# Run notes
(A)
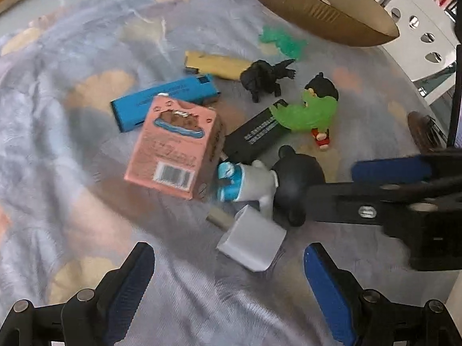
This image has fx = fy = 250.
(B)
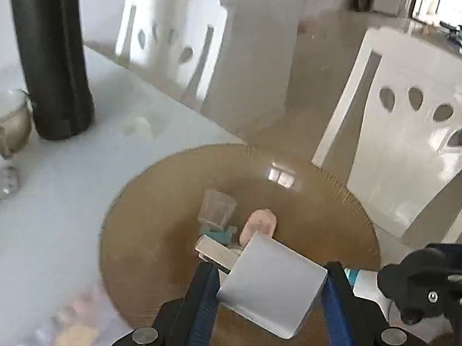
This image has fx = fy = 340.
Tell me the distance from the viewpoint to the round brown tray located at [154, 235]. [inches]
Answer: roughly 13.7 inches
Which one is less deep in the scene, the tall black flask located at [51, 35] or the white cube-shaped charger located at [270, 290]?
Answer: the white cube-shaped charger
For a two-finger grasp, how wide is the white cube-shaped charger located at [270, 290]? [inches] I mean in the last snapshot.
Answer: roughly 1.2 inches
